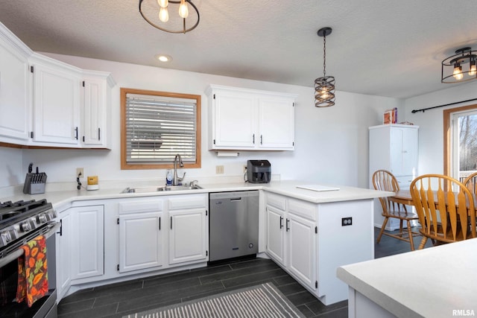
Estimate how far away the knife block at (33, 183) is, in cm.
220.1
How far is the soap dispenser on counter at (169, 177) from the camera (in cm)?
284.4
